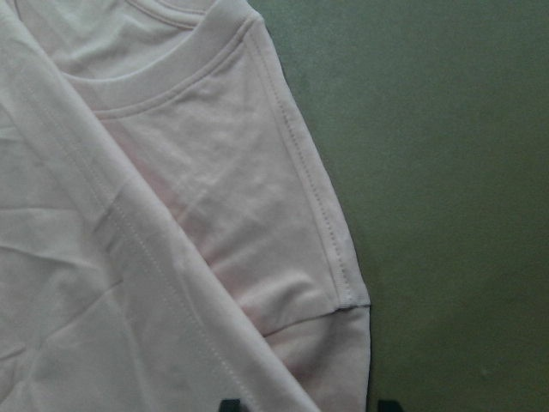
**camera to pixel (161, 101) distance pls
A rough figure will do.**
Pixel (161, 101) sits about 18 cm away.

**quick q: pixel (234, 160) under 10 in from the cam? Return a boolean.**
true

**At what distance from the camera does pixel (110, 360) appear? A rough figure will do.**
That's 17 cm.

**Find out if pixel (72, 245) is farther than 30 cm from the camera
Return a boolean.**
false

